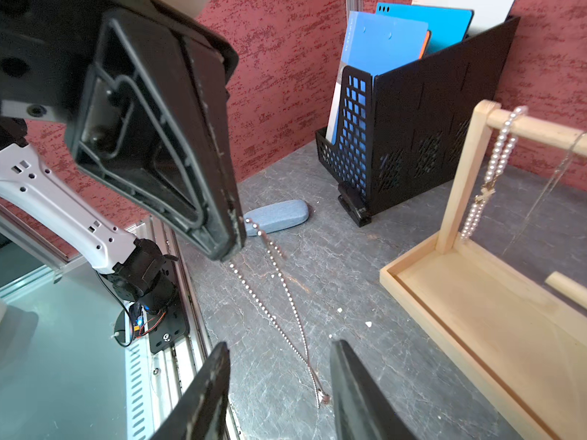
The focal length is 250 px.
Move the end effector until it points at the wooden stand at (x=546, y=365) — how far in each direction, sideways and vertical? Answer in a sentence. Answer: The gripper is lined up with the wooden stand once it moves 33.3 centimetres to the right and 20.7 centimetres down.
How far away does the wooden stand sit from the point where this was shot? Answer in a sentence. Answer: Relative to the camera, the wooden stand sits at a depth of 30.9 centimetres.
